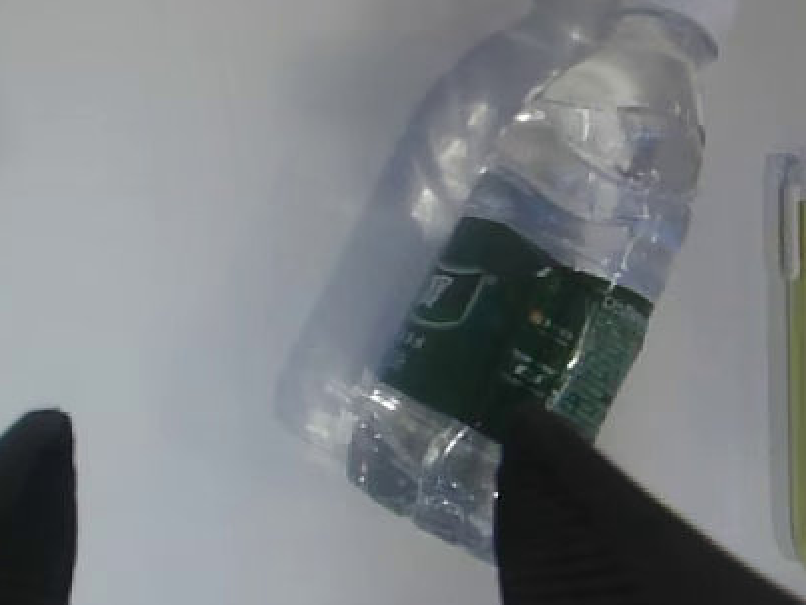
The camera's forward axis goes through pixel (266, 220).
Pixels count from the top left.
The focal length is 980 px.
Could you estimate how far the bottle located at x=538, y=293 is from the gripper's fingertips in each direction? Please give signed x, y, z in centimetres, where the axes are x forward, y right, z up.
(13.6, 6.9, 1.3)

